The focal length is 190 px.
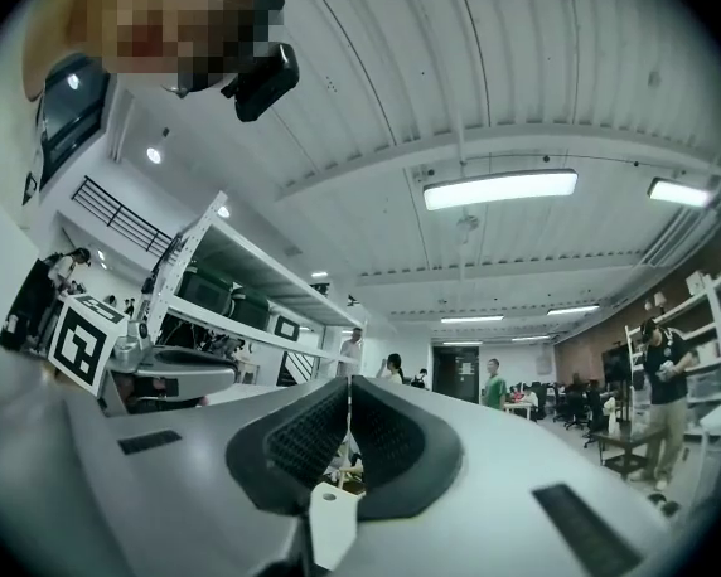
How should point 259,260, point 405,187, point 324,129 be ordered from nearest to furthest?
1. point 259,260
2. point 324,129
3. point 405,187

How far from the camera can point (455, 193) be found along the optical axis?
1.236 metres

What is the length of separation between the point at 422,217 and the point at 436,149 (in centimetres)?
92.0

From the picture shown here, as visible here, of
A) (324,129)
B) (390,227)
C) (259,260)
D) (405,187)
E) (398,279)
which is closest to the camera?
(259,260)

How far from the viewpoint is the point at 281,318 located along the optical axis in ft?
4.349

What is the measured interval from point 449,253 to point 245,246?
246.9cm

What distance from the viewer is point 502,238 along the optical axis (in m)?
2.040

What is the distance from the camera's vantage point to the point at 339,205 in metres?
1.996

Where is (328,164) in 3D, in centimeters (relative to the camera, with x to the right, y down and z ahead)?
(-28.3, -113.3, 153.3)

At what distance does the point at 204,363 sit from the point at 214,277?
90.8 cm

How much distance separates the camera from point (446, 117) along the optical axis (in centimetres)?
103.9

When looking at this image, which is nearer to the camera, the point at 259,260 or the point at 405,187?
the point at 259,260

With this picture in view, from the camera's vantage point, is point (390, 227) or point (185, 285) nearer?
point (185, 285)

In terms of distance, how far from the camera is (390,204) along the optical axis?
1.897 meters

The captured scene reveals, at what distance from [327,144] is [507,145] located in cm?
137.3

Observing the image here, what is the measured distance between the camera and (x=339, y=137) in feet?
4.254

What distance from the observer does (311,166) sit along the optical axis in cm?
156.6

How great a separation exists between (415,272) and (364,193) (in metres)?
1.643

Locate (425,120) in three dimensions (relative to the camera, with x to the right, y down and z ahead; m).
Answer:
(0.491, -1.225, 1.086)

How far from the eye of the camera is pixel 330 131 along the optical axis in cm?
124.9

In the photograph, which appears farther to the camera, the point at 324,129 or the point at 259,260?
the point at 324,129

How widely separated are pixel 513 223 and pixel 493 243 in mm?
396

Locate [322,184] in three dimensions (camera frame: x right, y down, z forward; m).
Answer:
(-0.325, -0.898, 1.496)
